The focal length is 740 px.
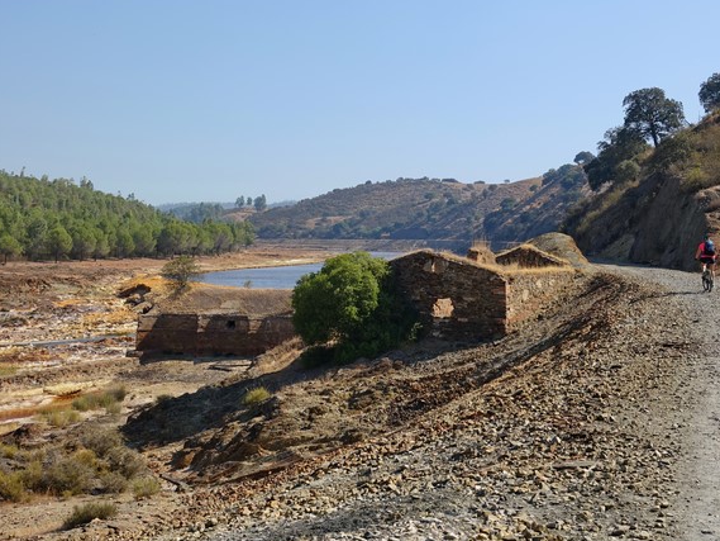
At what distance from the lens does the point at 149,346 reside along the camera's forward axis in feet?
124

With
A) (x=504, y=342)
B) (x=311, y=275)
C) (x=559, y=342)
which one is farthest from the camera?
(x=311, y=275)

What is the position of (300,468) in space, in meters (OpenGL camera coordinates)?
(-0.94, -3.13, -11.75)

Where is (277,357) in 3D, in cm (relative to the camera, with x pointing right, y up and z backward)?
(-287, -306, -2602)

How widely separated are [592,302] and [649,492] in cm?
1319

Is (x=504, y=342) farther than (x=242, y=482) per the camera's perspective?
Yes

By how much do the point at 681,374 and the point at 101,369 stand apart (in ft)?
104

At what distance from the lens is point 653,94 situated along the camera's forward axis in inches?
2495

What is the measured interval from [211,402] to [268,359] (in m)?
4.40

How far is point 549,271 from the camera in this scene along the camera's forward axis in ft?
72.0

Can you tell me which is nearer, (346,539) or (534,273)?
(346,539)

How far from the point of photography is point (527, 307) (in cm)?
2008

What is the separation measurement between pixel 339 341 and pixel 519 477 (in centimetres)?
1418

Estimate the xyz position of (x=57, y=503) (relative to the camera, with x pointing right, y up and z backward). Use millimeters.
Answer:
(-6282, -4846, -15699)

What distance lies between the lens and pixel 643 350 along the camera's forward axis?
1239cm

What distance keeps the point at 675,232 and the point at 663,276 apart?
1420 cm

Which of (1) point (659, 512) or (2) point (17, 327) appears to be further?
(2) point (17, 327)

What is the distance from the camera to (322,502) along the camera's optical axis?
8629 mm

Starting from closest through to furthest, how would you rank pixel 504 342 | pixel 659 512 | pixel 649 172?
1. pixel 659 512
2. pixel 504 342
3. pixel 649 172

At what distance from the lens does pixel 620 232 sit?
152 feet

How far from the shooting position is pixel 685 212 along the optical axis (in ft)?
116

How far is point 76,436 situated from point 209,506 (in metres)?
11.3

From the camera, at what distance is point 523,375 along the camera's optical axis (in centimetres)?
1314
